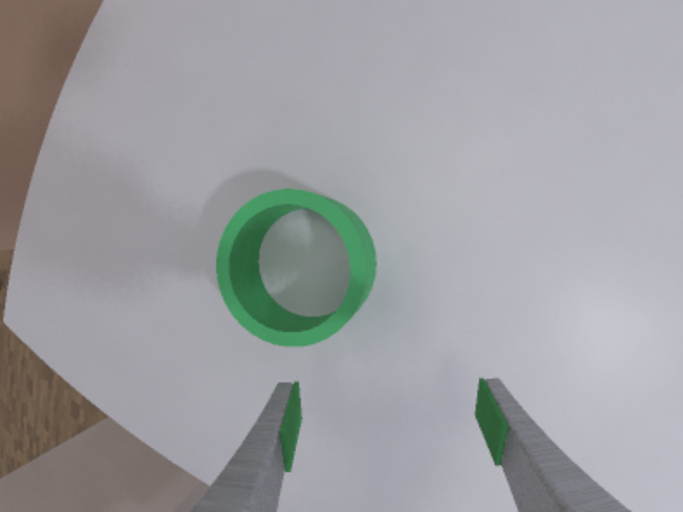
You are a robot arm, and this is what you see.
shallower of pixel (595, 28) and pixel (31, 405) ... Pixel (595, 28)
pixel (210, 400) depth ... 12.6 inches
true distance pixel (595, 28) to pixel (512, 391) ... 10.8 inches
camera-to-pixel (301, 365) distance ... 11.9 inches
